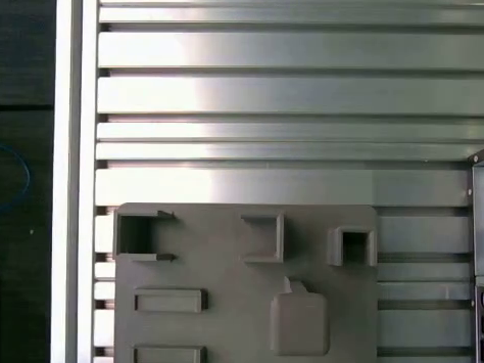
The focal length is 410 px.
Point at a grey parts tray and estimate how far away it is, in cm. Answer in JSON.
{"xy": [234, 291], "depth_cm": 33.5}
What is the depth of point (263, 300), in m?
0.335
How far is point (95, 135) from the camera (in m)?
0.345
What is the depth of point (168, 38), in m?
0.347
